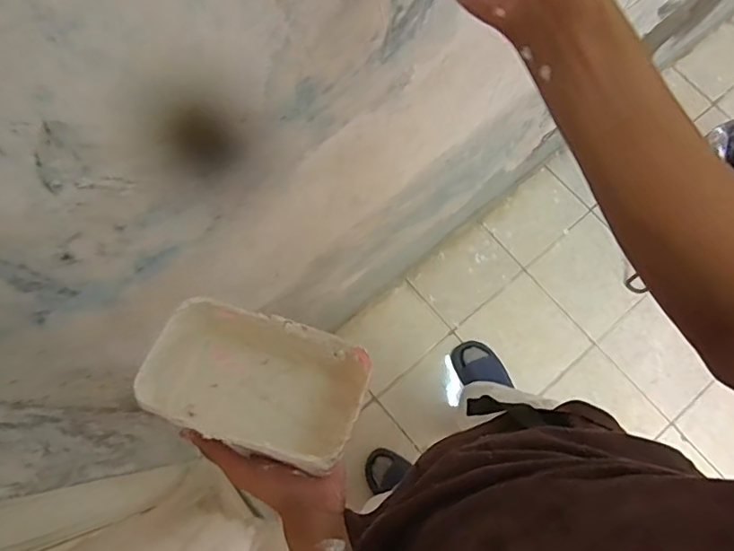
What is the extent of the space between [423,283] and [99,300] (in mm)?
1139

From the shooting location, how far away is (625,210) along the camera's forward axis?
0.362 m

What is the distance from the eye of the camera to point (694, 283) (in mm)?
360

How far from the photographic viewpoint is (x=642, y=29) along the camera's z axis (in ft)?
4.162

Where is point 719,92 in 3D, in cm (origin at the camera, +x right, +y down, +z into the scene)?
(120.8, -62.6, 183.7)

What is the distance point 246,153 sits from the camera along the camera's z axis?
0.554 m

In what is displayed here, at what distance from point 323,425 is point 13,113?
1.110 feet

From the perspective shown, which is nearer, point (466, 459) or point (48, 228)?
point (48, 228)

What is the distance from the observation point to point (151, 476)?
834 millimetres

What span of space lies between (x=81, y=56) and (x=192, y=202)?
0.237m

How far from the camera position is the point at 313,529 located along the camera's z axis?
17.76 inches

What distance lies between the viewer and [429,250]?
1.634 metres

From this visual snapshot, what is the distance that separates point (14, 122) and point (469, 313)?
138.7 centimetres

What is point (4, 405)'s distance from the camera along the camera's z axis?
615mm

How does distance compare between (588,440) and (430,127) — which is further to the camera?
(430,127)

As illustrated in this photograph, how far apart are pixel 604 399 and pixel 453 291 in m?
0.541

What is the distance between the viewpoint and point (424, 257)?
1.634m

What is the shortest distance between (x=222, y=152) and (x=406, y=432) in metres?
1.148

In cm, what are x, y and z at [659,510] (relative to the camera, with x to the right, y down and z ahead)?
(16.6, 13.3, 30.4)

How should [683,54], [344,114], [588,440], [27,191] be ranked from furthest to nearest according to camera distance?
[683,54], [344,114], [588,440], [27,191]

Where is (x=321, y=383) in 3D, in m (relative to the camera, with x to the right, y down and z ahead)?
(-0.043, 0.102, 0.507)

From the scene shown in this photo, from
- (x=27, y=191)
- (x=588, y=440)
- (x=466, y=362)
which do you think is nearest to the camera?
(x=27, y=191)

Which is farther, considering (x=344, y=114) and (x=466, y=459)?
(x=344, y=114)
